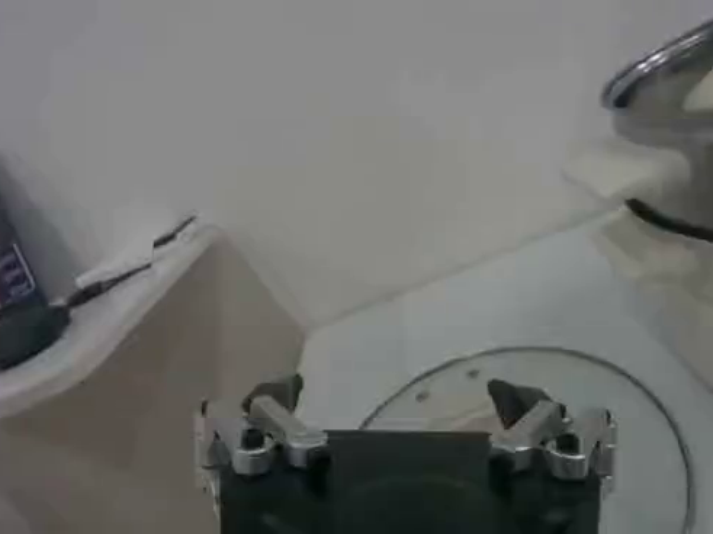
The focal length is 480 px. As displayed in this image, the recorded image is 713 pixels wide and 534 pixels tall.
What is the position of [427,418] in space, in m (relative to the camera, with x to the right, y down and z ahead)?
(0.065, 0.138, 0.431)

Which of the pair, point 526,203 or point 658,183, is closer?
point 658,183

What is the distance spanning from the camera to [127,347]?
2.536 feet

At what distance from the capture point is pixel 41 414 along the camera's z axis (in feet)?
2.734

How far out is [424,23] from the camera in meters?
0.575

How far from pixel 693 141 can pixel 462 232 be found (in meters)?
0.436

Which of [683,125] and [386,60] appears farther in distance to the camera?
[386,60]

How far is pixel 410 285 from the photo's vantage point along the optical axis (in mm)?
713

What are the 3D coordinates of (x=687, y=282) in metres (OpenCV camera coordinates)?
(0.211, 0.010, 0.295)

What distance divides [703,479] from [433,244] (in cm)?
44.0

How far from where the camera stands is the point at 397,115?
24.42 inches

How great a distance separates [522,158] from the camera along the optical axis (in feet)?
2.065

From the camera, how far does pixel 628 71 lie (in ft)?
1.178

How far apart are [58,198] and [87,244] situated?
0.075 metres

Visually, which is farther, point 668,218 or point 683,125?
point 668,218

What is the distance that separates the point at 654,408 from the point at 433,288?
358 millimetres

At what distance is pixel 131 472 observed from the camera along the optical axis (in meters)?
0.875
